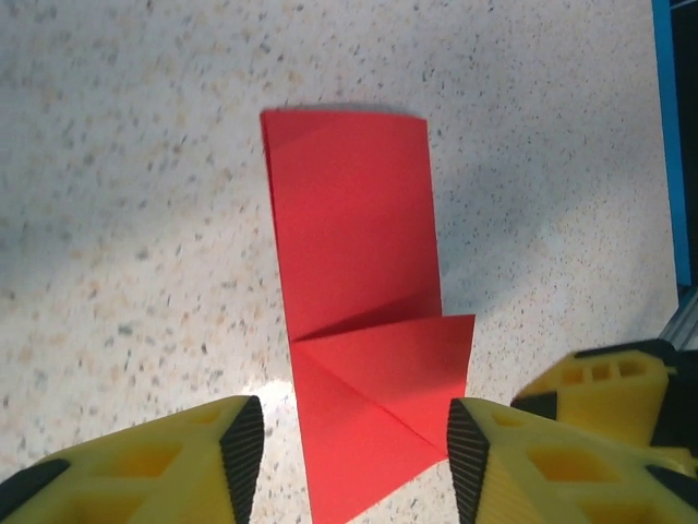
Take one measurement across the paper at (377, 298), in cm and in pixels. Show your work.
True size ≈ 19.7 cm
Edge pixels: (353, 112), (401, 484)
Apparent size = √((401 − 353)² + (484 − 112)²) = 375 px
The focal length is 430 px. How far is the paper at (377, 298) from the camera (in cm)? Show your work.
Distance from the camera = focal length × true size ÷ apparent size = 430 × 19.7 ÷ 375 = 22.6 cm
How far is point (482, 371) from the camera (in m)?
0.276
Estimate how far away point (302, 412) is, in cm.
19.2
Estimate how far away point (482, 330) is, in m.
0.275
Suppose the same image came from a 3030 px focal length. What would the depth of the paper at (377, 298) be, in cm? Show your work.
Distance from the camera = focal length × true size ÷ apparent size = 3030 × 19.7 ÷ 375 = 159.2 cm
